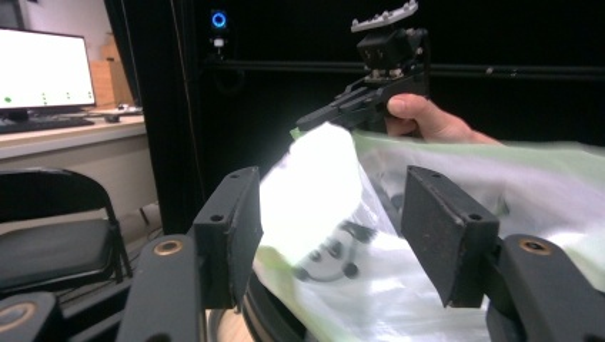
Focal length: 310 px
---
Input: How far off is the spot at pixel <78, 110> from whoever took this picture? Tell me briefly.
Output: Approximately 1.705 meters.
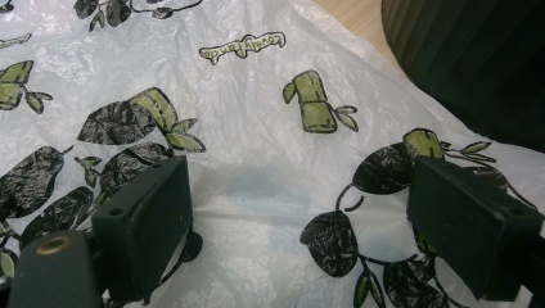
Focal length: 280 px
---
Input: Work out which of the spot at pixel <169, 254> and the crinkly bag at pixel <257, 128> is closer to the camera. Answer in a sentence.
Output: The spot at pixel <169, 254> is closest.
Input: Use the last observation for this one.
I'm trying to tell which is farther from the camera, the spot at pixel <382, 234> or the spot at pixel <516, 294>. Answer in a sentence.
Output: The spot at pixel <382, 234> sits farther back.
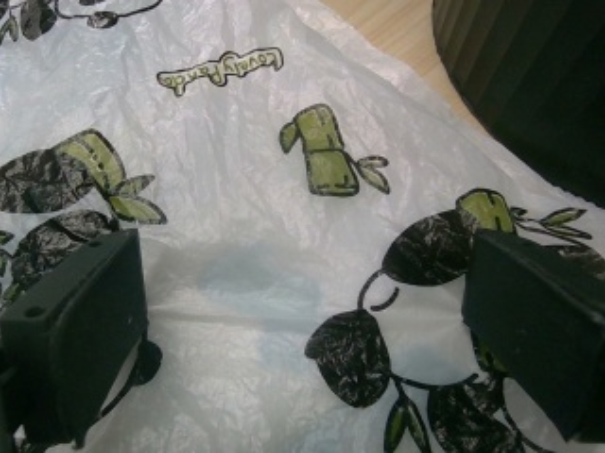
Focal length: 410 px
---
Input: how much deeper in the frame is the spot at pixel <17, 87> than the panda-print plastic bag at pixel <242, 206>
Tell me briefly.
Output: Close to 0.029 meters.
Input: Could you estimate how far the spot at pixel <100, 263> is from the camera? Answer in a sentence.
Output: It's 0.076 meters away.
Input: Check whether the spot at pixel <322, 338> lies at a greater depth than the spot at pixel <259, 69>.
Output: No
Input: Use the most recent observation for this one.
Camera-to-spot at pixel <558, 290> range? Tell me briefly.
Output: Estimated at 0.077 meters.
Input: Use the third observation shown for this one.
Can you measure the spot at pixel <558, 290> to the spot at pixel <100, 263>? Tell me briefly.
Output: ~0.085 meters
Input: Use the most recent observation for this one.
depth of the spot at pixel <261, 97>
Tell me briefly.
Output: About 0.155 meters from the camera.
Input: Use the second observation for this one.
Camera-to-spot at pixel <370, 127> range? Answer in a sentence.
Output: It's about 0.139 meters away.
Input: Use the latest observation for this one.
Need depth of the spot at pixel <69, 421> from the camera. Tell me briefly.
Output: Depth: 0.064 meters.
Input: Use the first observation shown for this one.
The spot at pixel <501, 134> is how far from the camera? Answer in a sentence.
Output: I'd estimate 1.062 meters.
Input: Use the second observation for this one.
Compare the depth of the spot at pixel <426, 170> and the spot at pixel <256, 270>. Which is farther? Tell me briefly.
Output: The spot at pixel <256, 270>, by depth.
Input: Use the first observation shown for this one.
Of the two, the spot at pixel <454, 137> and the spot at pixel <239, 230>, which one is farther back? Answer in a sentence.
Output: My answer is the spot at pixel <454, 137>.
